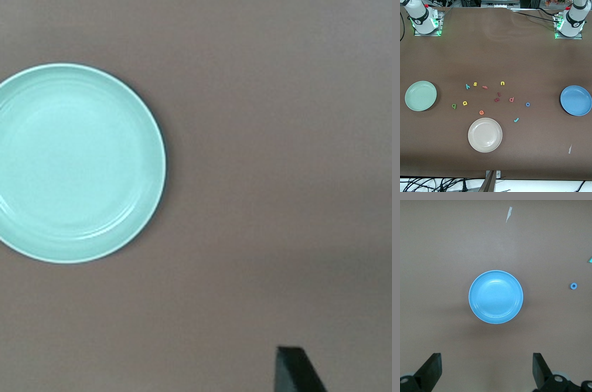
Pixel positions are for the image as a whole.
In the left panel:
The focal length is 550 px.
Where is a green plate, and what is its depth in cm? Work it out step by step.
Position in the image: (65, 164)
Endpoints: (64, 64), (64, 263)
Span in pixels = 263 − 64 = 199 px
Physical span ≈ 20.0 cm
Distance = focal length × physical span / span in pixels = 550 × 20.0 / 199 = 55.3 cm
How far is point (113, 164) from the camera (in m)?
0.556
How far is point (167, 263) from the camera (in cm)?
57.9
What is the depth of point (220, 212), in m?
0.570
